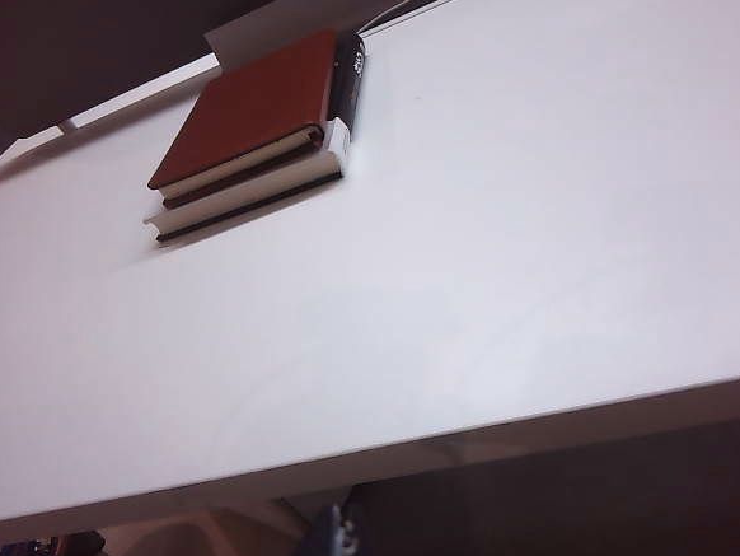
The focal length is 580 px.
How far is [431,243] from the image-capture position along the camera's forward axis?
335 mm

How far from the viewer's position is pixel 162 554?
1.221 metres

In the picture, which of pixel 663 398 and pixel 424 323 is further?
pixel 424 323

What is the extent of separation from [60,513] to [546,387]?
10.28 inches

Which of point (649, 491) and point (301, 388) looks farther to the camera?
point (649, 491)

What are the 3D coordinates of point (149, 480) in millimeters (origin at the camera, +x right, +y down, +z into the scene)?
(-111, 102, 295)

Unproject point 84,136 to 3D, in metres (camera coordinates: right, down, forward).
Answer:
(-0.430, -0.213, 0.894)

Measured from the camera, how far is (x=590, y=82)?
1.277 feet

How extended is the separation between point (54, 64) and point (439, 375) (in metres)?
0.855

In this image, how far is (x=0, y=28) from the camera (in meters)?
0.827

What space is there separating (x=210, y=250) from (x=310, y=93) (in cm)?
15.0

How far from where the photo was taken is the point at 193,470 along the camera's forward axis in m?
0.286

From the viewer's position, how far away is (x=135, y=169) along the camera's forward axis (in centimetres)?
67.0

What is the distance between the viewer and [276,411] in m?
0.292

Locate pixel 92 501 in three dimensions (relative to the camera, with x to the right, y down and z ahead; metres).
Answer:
(-0.142, 0.115, 0.303)

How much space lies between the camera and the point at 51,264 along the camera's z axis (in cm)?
56.8

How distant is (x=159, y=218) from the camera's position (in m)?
0.480

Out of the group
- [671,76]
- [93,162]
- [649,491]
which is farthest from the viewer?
[649,491]

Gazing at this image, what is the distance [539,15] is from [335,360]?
0.378 metres

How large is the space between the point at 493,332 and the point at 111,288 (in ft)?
1.104

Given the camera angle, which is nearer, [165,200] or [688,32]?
[688,32]

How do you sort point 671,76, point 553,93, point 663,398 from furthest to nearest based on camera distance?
point 553,93 → point 671,76 → point 663,398

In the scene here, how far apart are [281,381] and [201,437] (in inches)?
1.93
